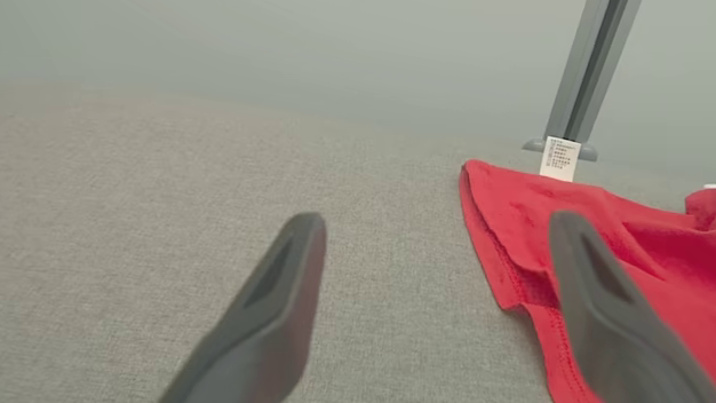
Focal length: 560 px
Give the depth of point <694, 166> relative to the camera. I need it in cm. 78.0
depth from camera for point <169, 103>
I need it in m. 0.479
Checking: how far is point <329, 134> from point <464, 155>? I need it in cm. 10.8
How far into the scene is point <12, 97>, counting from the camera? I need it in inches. 18.1
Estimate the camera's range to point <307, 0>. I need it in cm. 71.7
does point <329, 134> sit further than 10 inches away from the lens yep
